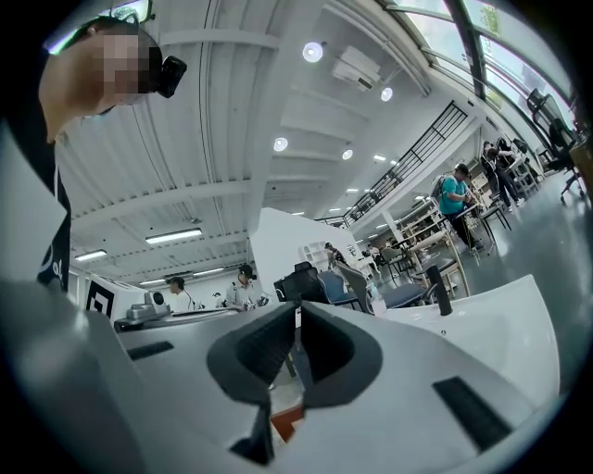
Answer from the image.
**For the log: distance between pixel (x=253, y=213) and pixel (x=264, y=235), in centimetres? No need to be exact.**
around 109cm

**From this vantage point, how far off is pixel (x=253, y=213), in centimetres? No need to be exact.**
around 271cm

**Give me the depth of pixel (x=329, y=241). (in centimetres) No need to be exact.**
around 476cm

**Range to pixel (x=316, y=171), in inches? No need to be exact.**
around 258in

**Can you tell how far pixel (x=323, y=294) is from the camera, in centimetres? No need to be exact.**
around 211cm

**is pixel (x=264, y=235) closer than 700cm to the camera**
yes

